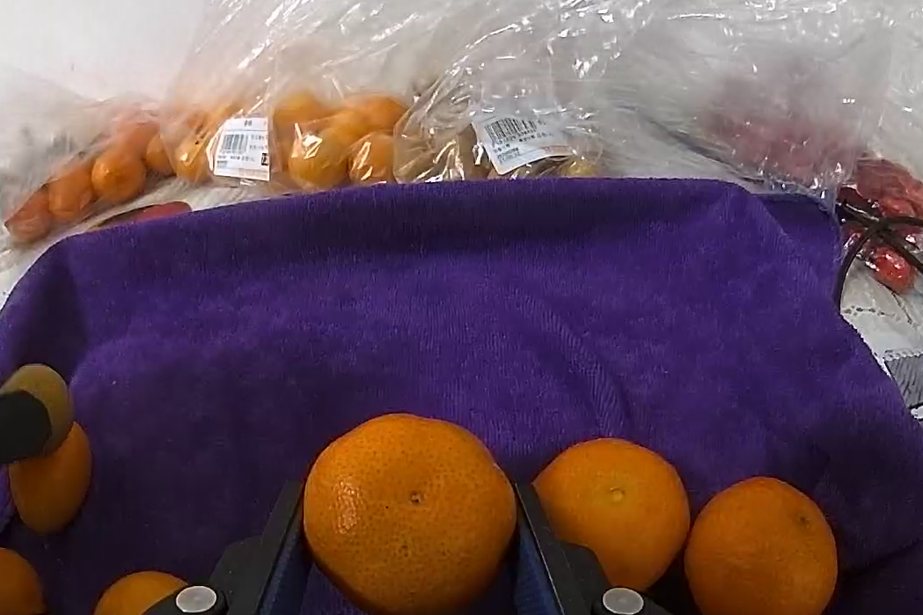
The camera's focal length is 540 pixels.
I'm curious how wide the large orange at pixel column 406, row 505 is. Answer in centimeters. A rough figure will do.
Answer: Looks like 4 centimeters.
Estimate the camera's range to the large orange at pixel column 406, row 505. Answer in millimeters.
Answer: 97 millimeters.
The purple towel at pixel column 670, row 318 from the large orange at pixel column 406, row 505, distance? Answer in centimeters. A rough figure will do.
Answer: That's roughly 13 centimeters.
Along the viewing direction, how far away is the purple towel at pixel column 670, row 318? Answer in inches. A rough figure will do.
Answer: Close to 7 inches.
